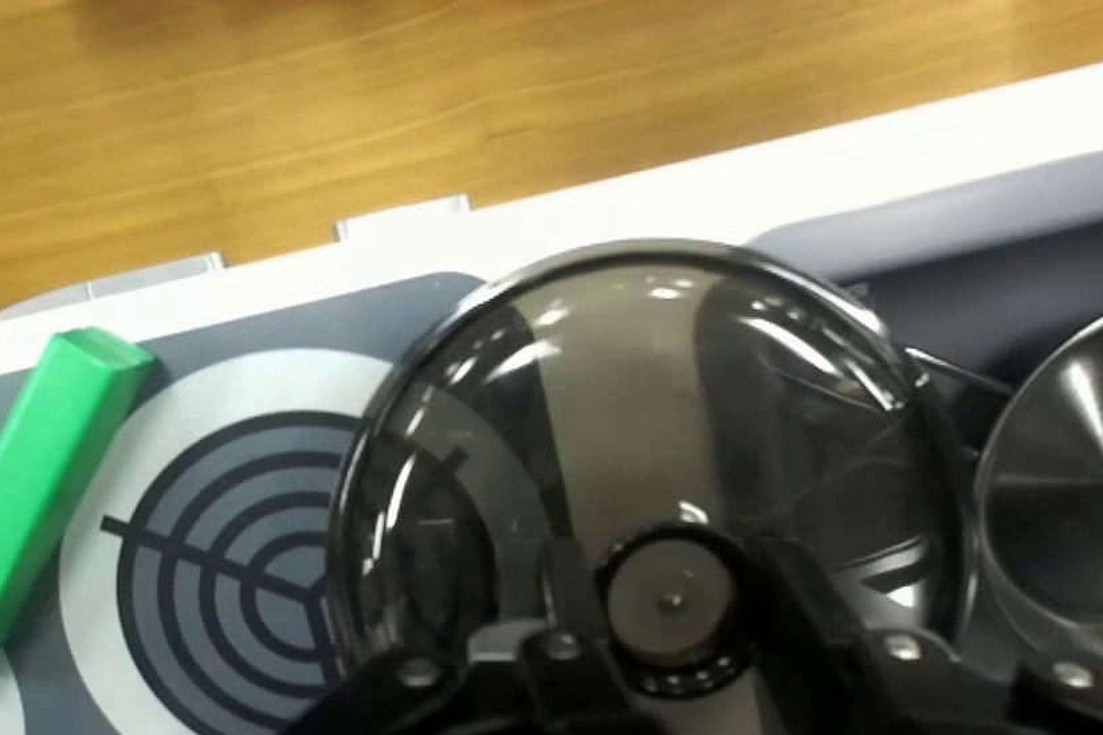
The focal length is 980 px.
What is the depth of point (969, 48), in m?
0.718
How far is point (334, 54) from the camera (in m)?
0.706
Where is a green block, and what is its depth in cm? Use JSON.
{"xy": [91, 370], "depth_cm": 19.5}
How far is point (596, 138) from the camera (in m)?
0.723
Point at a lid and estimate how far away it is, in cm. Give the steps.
Pixel: (658, 404)
Edges: (346, 462), (952, 462)
Span in pixels = 952 - 346 = 606 px
Actual span: about 11.0 cm
Depth = focal length * actual span / span in pixels = 980 * 11.0 / 606 = 17.8 cm
